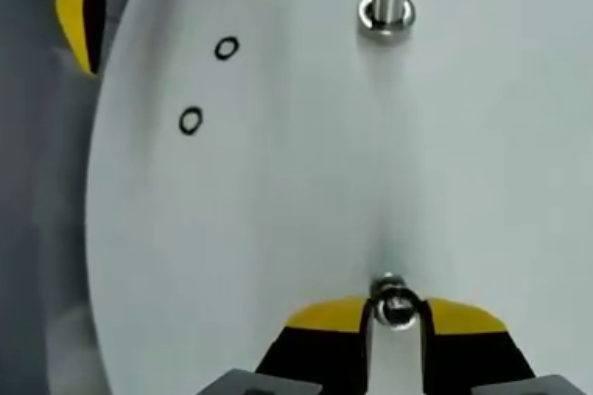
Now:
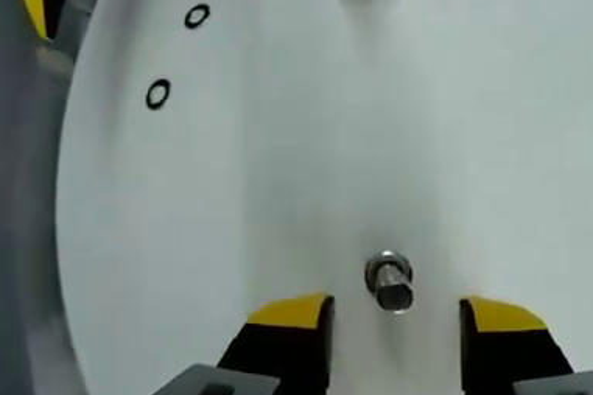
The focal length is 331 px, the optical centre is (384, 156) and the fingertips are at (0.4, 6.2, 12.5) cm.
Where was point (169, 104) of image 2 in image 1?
[201, 131]
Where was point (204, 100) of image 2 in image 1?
[232, 128]
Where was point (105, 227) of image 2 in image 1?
[135, 236]
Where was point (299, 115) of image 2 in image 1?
[320, 154]
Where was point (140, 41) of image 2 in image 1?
[170, 64]
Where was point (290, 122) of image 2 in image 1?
[312, 159]
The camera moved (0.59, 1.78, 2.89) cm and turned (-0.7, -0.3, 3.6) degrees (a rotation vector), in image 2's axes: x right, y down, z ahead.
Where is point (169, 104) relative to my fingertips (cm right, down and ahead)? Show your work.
Match in image 1: (201, 131)
Lens distortion: too large to triangulate
Depth ~ 15.3 cm
Right of the camera ~ -11.8 cm
Down from the camera ~ -2.9 cm
Offset = (right, down, depth) - fingertips = (-11.8, -2.9, 15.3) - (0.4, 6.2, 12.5) = (-12.2, -9.1, 2.8) cm
Is that point where the fingertips would close? no
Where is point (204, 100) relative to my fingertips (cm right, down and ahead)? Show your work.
Match in image 1: (232, 128)
Lens distortion: too large to triangulate
Depth ~ 15.3 cm
Right of the camera ~ -9.4 cm
Down from the camera ~ -2.9 cm
Offset = (right, down, depth) - fingertips = (-9.4, -2.9, 15.3) - (0.4, 6.2, 12.5) = (-9.8, -9.1, 2.8) cm
Is that point where the fingertips would close? no
